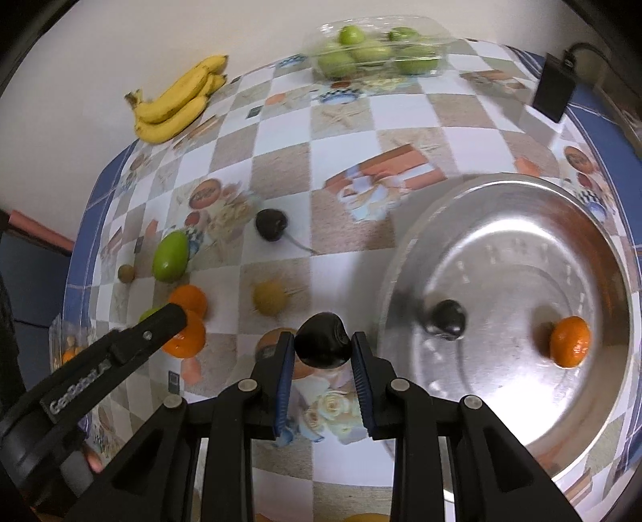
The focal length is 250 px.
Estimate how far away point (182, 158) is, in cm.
29.7
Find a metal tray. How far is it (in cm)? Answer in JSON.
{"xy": [511, 247], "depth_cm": 14.6}
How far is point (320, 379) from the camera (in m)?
0.170
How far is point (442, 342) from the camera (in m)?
0.151
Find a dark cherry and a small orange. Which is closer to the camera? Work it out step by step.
Dark cherry: at (322, 343), depth ≈ 11.2 cm
Small orange: at (188, 341), depth ≈ 14.6 cm
Compare the depths: 11.2 < 14.6
Closer: dark cherry
